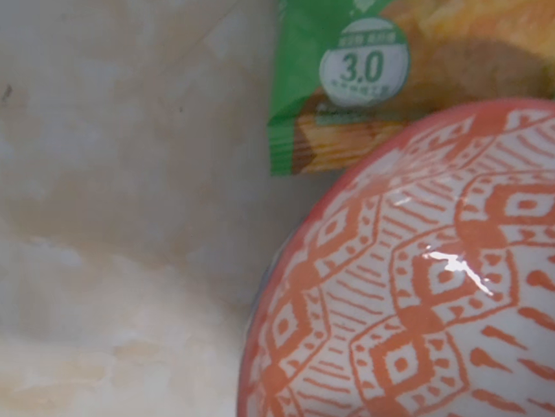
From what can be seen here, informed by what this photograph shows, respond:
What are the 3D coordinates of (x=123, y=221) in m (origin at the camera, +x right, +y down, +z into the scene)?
(-0.045, 0.004, 0.123)

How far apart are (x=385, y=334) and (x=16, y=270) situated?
0.383 feet

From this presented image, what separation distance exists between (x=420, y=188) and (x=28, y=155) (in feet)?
0.361

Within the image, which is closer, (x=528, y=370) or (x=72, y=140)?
(x=72, y=140)

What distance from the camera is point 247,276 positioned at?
137 millimetres

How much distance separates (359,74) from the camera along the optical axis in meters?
0.114

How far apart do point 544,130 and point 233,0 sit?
0.083 m

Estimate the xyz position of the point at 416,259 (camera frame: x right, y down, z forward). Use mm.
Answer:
(42, 16, 145)

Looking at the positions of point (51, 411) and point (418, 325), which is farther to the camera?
point (418, 325)

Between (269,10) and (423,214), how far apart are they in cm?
7.1

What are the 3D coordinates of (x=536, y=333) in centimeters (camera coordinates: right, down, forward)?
(7.5, 3.6, 14.1)

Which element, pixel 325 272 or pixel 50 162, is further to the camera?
pixel 325 272

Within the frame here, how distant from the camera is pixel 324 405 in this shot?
0.139m

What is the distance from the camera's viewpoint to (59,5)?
11.6 cm

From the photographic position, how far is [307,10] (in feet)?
0.391

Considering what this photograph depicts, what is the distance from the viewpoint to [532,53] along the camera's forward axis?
121 mm

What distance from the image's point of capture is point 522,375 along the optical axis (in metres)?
0.142

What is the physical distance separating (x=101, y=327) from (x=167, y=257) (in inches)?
1.11

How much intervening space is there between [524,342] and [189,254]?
10.3cm

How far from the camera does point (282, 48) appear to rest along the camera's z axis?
122 millimetres

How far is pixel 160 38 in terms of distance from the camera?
126mm
